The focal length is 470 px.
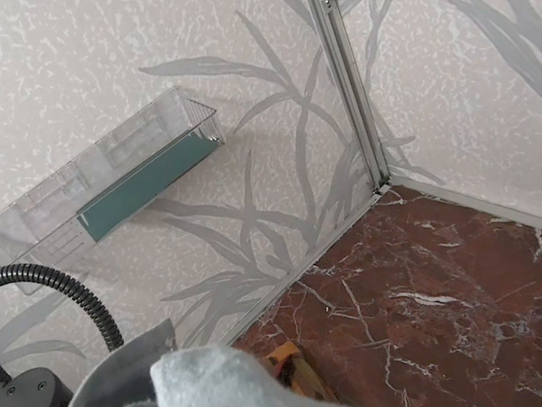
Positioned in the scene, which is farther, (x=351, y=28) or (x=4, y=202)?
(x=351, y=28)

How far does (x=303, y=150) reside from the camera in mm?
937

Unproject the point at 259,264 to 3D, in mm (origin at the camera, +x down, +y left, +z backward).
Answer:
(118, 30, -945)

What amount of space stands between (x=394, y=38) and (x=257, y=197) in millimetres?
345

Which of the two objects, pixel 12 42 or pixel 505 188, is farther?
pixel 505 188

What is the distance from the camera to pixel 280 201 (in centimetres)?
93.6

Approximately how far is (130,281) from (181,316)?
131 mm

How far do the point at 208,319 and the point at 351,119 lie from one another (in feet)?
1.546

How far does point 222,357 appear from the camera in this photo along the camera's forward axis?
9.7 centimetres

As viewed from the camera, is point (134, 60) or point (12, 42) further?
point (134, 60)

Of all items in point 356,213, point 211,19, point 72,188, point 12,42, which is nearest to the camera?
point 12,42

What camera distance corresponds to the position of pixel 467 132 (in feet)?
2.704

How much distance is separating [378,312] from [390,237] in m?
0.160

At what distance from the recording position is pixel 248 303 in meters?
0.954

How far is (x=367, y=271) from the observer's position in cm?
84.9

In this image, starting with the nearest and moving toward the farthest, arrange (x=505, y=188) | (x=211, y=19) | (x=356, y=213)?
(x=211, y=19), (x=505, y=188), (x=356, y=213)

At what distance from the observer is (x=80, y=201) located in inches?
27.71

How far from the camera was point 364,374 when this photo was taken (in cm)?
70.3

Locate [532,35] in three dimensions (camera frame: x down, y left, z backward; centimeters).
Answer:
(-19.5, -32.3, -64.8)

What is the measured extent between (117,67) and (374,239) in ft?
1.741

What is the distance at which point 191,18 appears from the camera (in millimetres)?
743

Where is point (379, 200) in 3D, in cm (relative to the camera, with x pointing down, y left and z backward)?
(-0.3, -20.8, -97.3)

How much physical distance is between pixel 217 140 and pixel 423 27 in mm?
351
